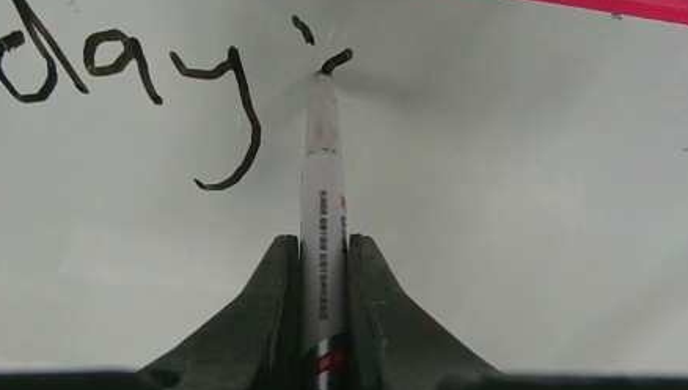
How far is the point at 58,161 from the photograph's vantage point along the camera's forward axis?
212 millimetres

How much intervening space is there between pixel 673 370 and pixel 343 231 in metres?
0.194

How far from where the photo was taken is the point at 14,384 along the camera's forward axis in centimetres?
3.4

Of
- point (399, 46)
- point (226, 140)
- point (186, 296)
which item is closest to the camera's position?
point (399, 46)

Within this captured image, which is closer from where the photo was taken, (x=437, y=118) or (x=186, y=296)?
(x=437, y=118)

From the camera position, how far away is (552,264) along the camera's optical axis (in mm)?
226

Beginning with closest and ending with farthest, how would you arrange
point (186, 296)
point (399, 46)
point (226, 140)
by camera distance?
point (399, 46), point (226, 140), point (186, 296)

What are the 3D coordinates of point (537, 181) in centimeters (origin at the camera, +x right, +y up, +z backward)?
(5.6, 0.4, -19.8)

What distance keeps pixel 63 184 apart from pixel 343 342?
14.6 cm

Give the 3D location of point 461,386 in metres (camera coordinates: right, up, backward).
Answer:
(0.007, -0.011, -0.040)

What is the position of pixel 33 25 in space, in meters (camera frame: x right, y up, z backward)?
(-0.082, 0.044, -0.174)

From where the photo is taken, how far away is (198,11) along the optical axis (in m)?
0.166

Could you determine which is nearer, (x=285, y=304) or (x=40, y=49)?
(x=285, y=304)

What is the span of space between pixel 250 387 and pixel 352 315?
0.041 metres

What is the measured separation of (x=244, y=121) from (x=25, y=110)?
2.60 inches

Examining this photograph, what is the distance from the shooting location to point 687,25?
155 millimetres

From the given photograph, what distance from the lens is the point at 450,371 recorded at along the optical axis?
78mm

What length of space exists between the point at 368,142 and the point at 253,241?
6.3 cm

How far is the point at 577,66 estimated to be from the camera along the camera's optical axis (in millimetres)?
167

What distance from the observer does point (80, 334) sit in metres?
0.294

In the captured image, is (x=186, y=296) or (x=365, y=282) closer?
(x=365, y=282)

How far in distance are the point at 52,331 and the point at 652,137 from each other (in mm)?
248

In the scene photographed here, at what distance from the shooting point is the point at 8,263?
0.258 metres
